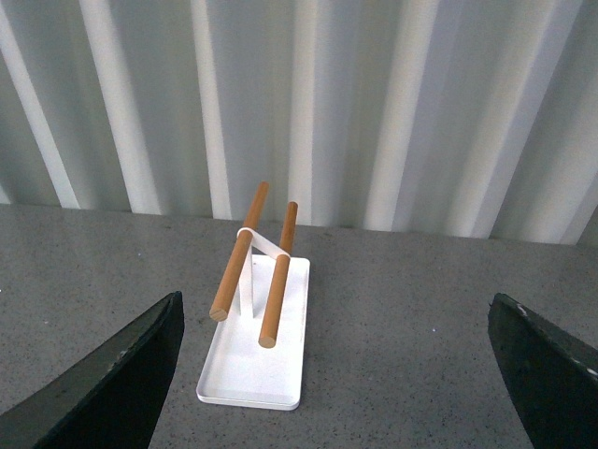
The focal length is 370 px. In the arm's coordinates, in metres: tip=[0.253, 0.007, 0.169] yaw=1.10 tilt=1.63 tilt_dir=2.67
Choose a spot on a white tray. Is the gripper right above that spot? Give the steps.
White tray: at (246, 374)
Going straight down, the gripper lands: below the image
Gap right in the image: about -0.059 m
Gap up in the image: about 0.211 m
Image right, in the arm's axes = (cos(yaw), sin(yaw)) = (cos(1.10), sin(1.10)) = (0.454, 0.891)
Image up, in the arm's axes = (-sin(yaw), cos(yaw)) = (-0.891, 0.454)
Move = gap right * image right + gap up * image up = -0.059 * (0.454, 0.891) + 0.211 * (-0.891, 0.454) = (-0.215, 0.043) m
New position = tip + move = (0.253, 0.007) + (-0.215, 0.043) = (0.038, 0.050) m
Distance to move = sqrt((-0.215)^2 + 0.043^2) = 0.219 m
Lined up (within 0.02 m)? 0.219 >= 0.02, so no
